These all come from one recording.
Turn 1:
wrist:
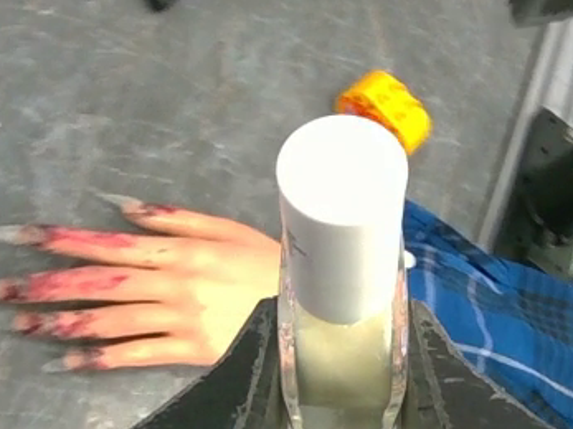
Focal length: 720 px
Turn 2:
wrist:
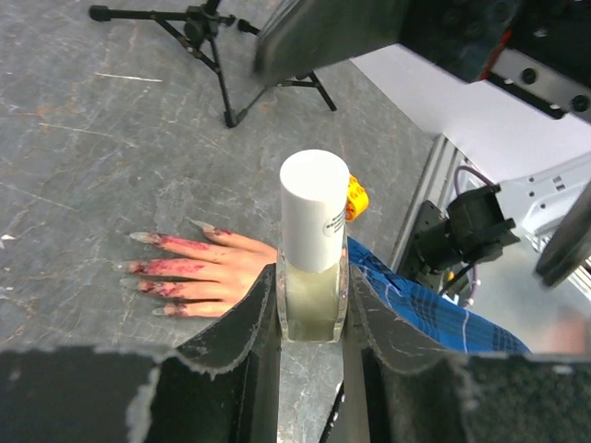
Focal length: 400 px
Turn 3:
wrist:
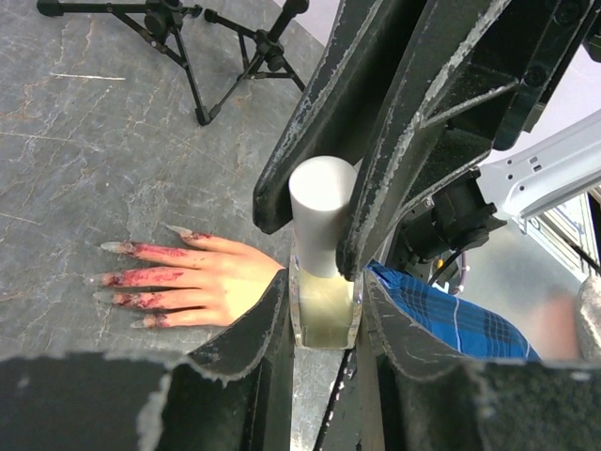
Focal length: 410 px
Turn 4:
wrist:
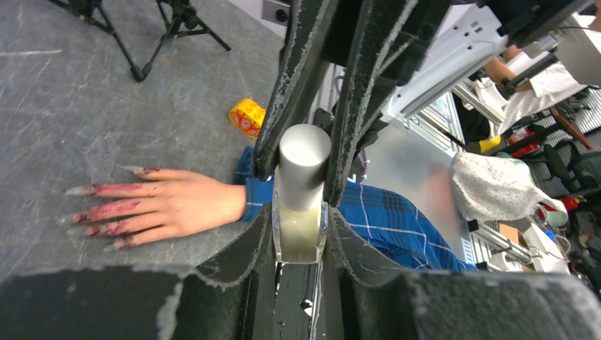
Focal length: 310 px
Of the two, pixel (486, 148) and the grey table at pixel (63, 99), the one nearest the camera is the grey table at pixel (63, 99).
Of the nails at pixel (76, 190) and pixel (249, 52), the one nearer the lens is the nails at pixel (76, 190).
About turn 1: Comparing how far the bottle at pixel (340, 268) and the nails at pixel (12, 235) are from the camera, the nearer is the bottle.
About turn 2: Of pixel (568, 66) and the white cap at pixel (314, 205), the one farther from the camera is pixel (568, 66).
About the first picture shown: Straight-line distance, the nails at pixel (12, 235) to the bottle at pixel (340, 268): 32 cm.
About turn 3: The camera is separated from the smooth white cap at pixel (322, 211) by 8 cm.
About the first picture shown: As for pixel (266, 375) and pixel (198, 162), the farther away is pixel (198, 162).
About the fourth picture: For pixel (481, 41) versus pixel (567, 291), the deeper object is pixel (481, 41).
